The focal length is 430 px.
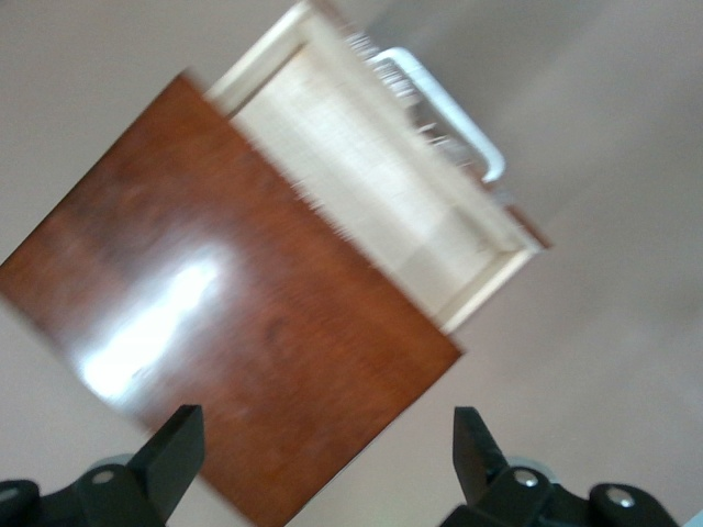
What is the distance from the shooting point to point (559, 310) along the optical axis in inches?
23.39

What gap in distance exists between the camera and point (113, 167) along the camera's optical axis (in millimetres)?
357

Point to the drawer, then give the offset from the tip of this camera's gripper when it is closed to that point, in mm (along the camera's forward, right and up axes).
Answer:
(375,187), offset (294, 32, 149)

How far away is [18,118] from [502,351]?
0.725 metres

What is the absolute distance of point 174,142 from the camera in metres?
0.355

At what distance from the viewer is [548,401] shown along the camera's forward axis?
608mm

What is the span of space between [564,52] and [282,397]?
555 mm

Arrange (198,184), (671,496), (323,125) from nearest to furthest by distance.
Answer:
(198,184)
(323,125)
(671,496)

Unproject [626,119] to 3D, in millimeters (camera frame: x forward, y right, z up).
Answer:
(567, 365, 201)

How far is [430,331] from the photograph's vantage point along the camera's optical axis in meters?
0.378

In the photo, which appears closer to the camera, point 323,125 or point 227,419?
point 227,419

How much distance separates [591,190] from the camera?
577mm

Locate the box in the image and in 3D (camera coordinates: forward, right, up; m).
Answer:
(219, 318), at (0.372, -0.119, -0.044)

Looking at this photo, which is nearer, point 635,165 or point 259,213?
point 259,213

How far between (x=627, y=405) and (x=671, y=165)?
34.3cm

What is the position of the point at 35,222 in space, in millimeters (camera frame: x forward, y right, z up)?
(571, -432, 62)

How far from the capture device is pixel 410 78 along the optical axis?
16.02 inches

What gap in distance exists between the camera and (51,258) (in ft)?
1.198

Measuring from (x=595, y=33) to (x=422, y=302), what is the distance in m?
0.432
